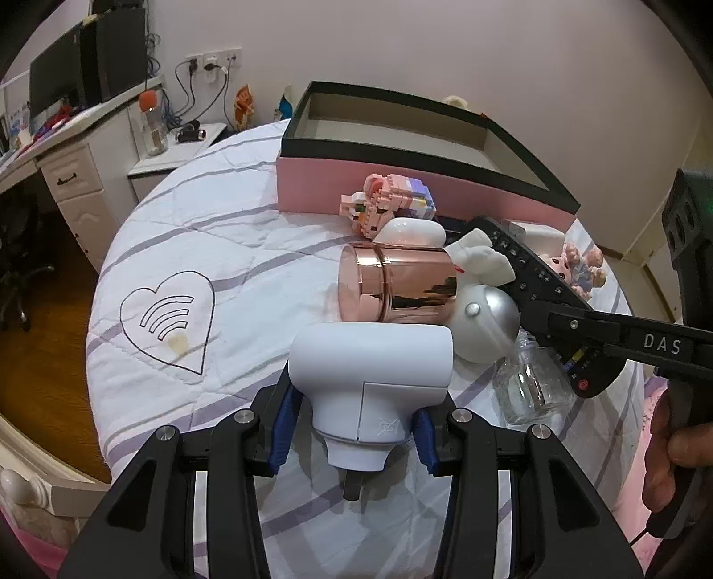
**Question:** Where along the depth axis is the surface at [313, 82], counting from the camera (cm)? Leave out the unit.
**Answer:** 29.0

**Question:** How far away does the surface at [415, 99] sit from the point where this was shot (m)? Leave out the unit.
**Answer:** 0.315

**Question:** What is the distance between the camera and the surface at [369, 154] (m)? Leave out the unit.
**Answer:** 0.167

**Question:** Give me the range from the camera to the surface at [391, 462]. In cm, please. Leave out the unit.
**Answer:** 10.7

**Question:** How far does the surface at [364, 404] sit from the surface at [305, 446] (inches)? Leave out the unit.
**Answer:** 1.9

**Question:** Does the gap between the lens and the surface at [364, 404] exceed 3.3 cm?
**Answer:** Yep.

